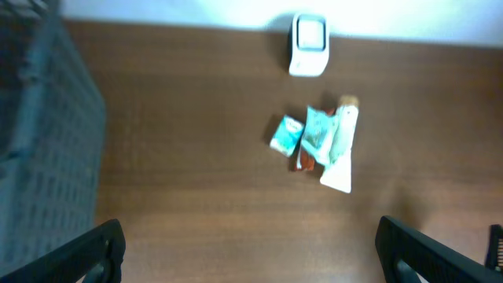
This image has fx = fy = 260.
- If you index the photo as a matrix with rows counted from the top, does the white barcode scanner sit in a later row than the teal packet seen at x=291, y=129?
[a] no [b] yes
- [a] no
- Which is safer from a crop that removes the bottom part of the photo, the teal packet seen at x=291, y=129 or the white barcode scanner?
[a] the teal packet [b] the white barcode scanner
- [b] the white barcode scanner
